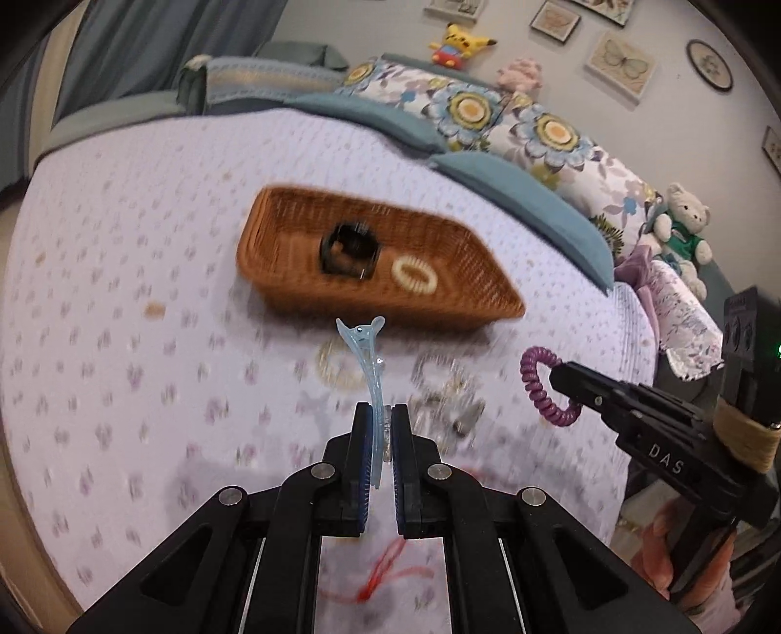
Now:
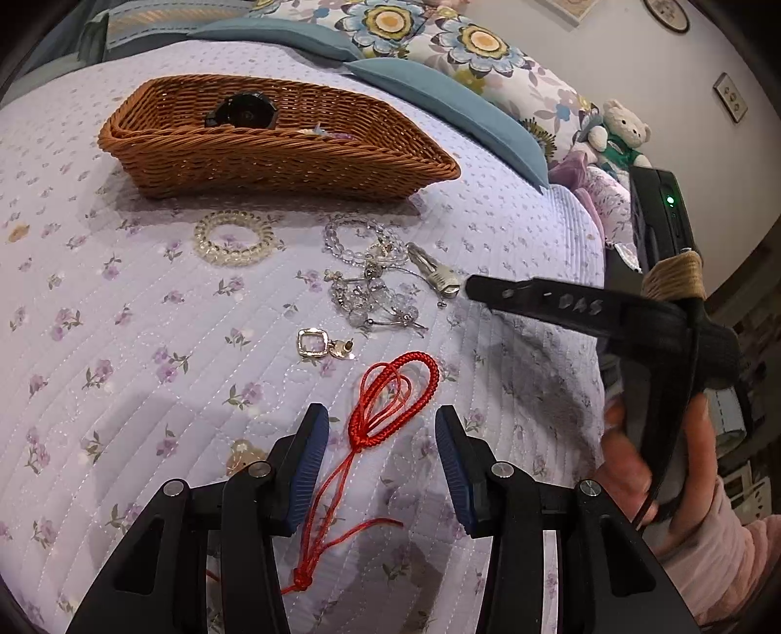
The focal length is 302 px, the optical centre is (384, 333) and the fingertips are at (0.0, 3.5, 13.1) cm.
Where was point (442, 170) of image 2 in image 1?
[511, 312]
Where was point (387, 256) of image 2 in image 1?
[458, 393]
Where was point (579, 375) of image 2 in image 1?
[600, 484]
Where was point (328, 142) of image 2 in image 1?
[422, 298]
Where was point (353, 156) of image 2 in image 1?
[441, 311]
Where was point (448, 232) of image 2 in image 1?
[510, 360]
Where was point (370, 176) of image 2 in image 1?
[452, 318]
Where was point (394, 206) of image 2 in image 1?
[469, 335]
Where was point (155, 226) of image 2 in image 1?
[283, 343]
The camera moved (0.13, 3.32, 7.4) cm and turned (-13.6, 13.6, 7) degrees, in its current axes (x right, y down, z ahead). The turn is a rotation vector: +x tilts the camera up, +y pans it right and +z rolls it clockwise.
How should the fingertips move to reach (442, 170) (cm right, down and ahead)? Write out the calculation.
Same point in image 1: (511, 312)
Lens distortion: too large to triangulate
Depth by eye ≈ 21.5 cm
Right of the camera ≈ 4.7 cm
Down from the camera ≈ -13.2 cm
From the fingertips = (right, down, depth) - fingertips = (4.7, -13.2, 21.5) - (0.0, 3.5, 13.1) = (4.7, -16.7, 8.4) cm
Is that point where the fingertips would close? no
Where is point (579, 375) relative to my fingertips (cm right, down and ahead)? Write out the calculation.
Same point in image 1: (600, 484)
Lens distortion: too large to triangulate
Depth by eye ≈ 23.4 cm
Right of the camera ≈ 18.0 cm
Down from the camera ≈ 3.8 cm
From the fingertips = (right, down, depth) - fingertips = (18.0, 3.8, 23.4) - (0.0, 3.5, 13.1) = (18.0, 0.3, 10.3) cm
Is that point where the fingertips would close? no
